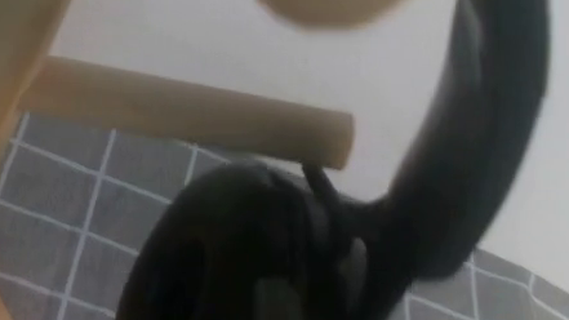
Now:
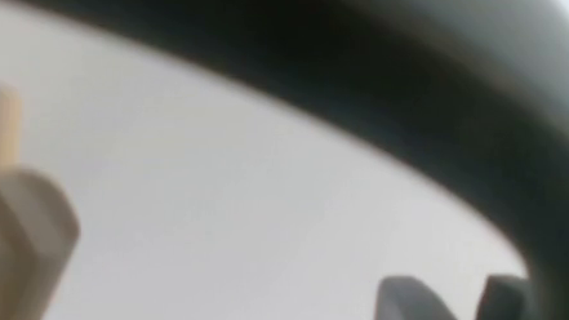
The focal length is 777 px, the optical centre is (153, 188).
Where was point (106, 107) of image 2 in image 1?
out of view
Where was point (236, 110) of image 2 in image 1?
out of view
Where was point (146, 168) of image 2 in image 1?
out of view
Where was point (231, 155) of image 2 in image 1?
out of view
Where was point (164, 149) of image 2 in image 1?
out of view
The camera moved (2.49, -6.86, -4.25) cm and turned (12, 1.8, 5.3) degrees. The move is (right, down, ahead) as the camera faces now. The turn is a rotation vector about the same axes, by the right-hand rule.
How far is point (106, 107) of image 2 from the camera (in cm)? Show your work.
In image 1: out of view, so can't triangulate
Depth by eye: about 39.8 cm
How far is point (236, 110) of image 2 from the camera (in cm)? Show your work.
In image 1: out of view, so can't triangulate
Depth by eye: about 39.3 cm
